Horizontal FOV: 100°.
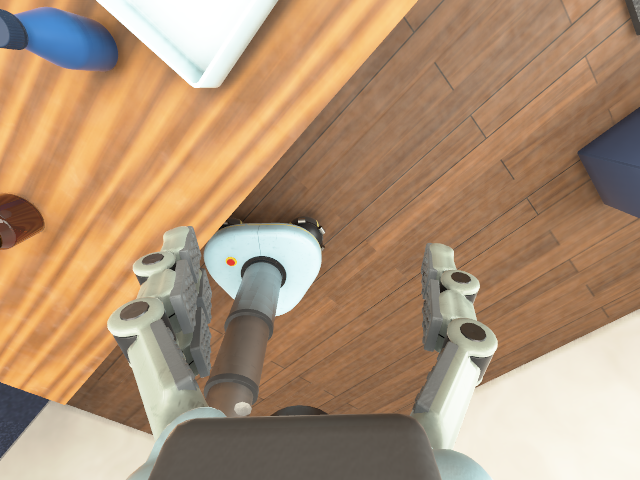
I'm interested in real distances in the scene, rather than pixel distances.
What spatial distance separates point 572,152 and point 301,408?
5.410 ft

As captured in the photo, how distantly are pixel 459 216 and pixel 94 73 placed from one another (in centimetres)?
139.3

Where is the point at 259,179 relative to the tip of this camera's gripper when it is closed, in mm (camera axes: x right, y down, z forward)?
(-102, -116, 320)

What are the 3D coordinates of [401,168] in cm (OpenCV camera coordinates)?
(36.7, -32.2, 120.2)

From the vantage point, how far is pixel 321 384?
2010 mm

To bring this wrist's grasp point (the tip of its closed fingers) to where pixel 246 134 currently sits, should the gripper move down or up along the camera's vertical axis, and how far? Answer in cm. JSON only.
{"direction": "up", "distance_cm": 18.0}

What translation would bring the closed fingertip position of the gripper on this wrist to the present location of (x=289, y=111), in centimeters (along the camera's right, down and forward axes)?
(-4.4, -20.9, 26.7)

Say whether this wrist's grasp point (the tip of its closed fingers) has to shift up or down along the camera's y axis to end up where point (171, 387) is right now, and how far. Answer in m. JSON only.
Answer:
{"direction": "down", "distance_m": 0.024}

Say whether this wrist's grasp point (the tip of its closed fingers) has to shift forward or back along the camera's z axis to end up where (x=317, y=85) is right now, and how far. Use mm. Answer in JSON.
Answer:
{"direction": "forward", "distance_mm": 250}

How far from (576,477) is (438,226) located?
1.569 metres

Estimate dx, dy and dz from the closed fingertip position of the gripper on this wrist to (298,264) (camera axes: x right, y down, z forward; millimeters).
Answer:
(-88, 94, 996)

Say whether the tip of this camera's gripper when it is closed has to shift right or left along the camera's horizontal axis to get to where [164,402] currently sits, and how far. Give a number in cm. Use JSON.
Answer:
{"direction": "left", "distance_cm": 3.2}

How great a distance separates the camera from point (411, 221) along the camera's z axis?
52.61 inches

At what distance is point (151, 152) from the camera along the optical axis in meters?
0.440

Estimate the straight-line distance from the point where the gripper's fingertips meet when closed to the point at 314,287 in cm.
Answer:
141.9

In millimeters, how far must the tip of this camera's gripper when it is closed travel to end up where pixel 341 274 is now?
1368

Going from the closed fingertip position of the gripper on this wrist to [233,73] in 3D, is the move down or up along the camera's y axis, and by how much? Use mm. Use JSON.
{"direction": "up", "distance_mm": 252}

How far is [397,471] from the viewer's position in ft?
0.090

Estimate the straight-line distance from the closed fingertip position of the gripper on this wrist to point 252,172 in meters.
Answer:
0.357

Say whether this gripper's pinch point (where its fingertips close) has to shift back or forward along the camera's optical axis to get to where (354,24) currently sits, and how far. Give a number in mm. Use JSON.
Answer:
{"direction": "forward", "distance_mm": 215}
